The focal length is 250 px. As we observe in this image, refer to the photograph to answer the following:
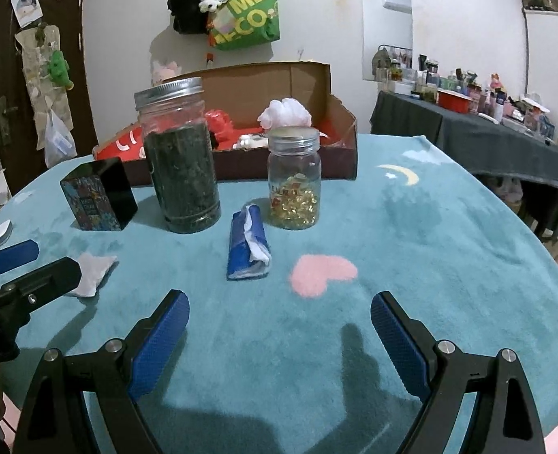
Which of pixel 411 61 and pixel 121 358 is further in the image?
pixel 411 61

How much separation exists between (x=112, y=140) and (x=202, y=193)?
25.2 cm

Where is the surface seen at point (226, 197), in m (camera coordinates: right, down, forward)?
(-0.055, -0.031, 0.259)

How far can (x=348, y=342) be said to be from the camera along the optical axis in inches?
4.78

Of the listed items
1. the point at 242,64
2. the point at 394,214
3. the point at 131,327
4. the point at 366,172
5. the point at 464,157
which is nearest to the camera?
the point at 131,327

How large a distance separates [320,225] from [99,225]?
0.225 metres

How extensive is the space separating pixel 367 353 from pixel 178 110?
0.641ft

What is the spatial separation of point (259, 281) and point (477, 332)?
14.9cm

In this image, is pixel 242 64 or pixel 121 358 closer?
pixel 121 358

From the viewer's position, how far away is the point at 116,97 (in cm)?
119.0

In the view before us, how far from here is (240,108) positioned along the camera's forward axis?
0.471 metres

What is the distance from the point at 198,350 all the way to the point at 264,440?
61 mm

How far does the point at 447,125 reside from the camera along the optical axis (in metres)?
0.600

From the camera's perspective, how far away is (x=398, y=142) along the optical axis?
0.420 m

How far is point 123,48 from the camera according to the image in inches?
39.37

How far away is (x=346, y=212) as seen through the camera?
0.224 metres

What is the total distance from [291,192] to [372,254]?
7.8cm

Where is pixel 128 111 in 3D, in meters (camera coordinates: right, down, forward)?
(-0.950, -0.728, 1.250)

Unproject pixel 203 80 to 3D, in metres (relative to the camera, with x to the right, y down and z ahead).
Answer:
(-0.156, -0.300, 0.436)

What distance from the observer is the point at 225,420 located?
0.289ft

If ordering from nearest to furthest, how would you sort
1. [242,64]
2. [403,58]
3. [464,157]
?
[242,64], [464,157], [403,58]

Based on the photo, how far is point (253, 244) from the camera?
0.167 meters

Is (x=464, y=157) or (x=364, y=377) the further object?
(x=464, y=157)
